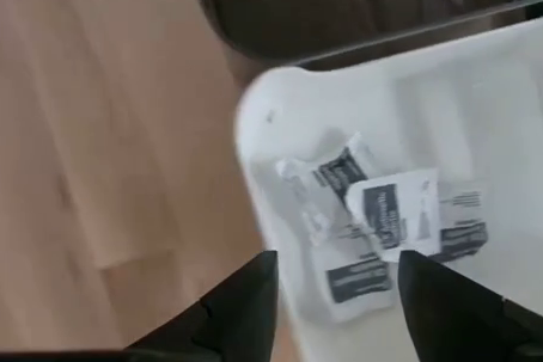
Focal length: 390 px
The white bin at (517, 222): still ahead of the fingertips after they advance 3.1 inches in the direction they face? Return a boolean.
True

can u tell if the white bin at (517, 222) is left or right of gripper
Right

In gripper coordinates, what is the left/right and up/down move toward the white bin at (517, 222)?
4.5 inches right, then 1.5 inches down

